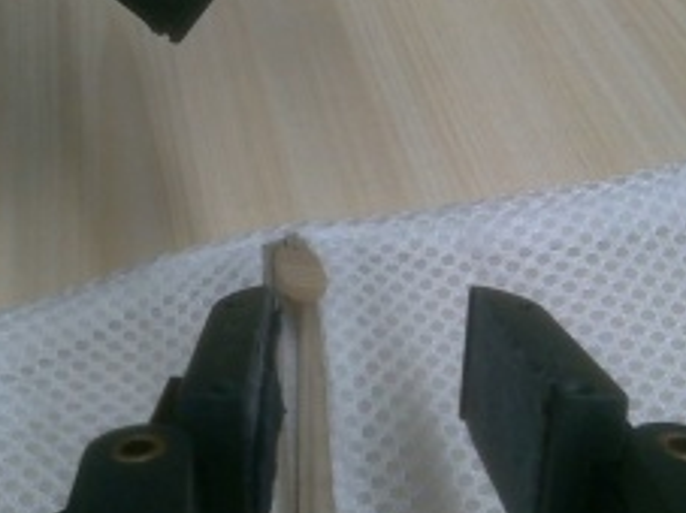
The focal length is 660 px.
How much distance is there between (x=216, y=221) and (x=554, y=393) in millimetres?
113

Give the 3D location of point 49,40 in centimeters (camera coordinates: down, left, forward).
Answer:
(-6.5, 8.8, 19.6)

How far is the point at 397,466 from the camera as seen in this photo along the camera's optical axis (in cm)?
13.1

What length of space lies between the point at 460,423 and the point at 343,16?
12.1cm

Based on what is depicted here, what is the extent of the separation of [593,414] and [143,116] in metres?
0.149

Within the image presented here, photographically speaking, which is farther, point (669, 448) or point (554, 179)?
point (554, 179)

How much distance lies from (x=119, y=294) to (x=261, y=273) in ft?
0.111

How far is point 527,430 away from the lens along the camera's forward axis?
7.2 cm

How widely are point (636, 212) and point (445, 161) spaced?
0.150 feet

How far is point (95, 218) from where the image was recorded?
0.546ft

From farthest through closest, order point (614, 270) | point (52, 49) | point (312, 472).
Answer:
point (52, 49), point (614, 270), point (312, 472)

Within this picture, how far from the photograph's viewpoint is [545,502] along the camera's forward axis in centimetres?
6.9

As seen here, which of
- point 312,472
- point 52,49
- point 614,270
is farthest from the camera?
point 52,49

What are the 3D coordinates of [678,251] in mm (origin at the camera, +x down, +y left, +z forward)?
(-1, -75, 151)

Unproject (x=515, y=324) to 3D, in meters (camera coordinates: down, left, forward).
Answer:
(0.009, -0.021, 0.082)

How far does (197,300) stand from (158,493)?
0.309 ft

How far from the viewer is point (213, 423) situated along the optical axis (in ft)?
0.224

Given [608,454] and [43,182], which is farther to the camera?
[43,182]

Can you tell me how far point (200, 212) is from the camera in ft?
0.544

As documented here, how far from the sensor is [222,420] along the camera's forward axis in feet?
0.224

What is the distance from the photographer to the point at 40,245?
16.4 centimetres

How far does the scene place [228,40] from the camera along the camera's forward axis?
0.191 metres

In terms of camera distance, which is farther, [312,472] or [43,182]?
[43,182]
